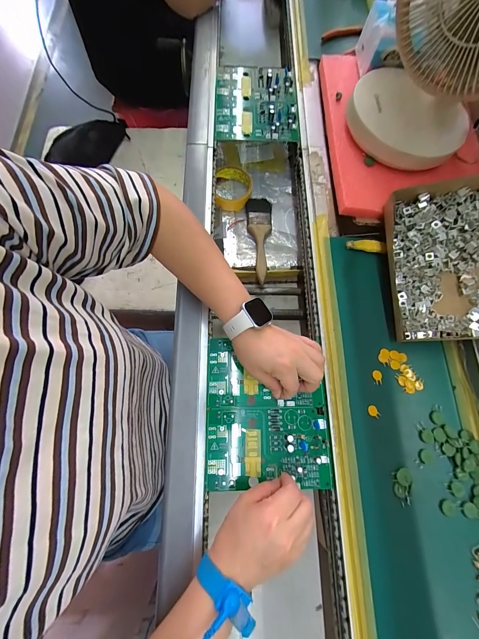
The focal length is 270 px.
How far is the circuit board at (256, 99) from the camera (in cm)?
53.1
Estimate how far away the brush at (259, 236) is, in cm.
52.0
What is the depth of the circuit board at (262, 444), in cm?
34.6
